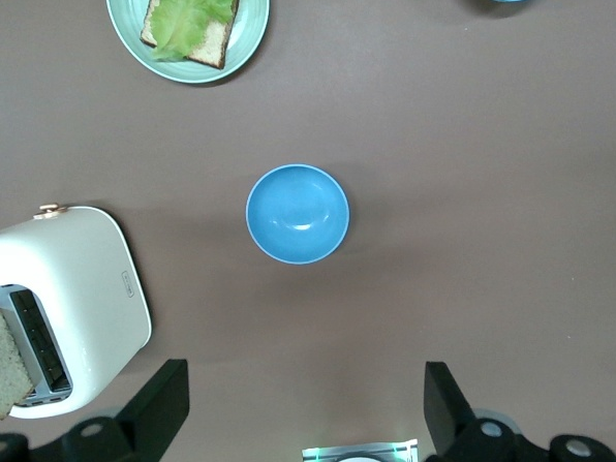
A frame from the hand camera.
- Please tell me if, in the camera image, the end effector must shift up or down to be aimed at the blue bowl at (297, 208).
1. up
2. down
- 1
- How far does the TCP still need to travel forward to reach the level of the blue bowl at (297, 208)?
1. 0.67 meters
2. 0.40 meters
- 2
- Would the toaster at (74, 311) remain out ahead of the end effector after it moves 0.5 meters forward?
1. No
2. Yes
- 1
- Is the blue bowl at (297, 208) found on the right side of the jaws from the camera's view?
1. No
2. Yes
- 1
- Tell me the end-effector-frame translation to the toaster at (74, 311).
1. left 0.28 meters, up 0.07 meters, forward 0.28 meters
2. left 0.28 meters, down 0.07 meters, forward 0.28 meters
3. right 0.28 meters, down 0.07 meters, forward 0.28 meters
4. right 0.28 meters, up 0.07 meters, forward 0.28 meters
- 2
